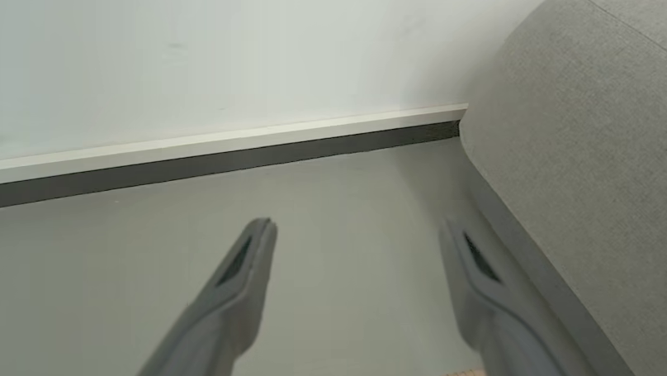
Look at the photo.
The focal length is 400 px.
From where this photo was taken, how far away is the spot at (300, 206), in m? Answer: approximately 0.567 metres
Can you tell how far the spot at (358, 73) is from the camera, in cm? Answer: approximately 55.2 centimetres
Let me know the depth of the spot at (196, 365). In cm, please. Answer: approximately 6.6 centimetres
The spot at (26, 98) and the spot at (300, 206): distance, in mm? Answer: approximately 333 millimetres
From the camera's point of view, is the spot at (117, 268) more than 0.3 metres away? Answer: yes
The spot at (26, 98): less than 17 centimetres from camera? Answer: no
